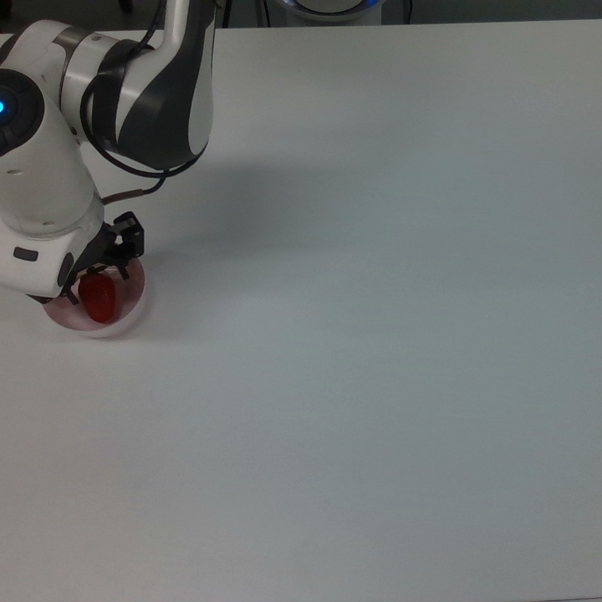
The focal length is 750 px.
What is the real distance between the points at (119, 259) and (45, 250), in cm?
16.3
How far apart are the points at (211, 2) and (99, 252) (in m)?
0.278
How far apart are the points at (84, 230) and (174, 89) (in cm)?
16.7
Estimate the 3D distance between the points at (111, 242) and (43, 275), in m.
0.137
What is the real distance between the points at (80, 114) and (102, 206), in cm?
11.2
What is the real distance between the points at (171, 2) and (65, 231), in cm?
22.4
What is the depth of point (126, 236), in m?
0.825
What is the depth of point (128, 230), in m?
0.821
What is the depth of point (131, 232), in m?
0.817
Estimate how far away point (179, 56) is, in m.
0.637
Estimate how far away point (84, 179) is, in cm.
66.7
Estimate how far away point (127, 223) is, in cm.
81.8
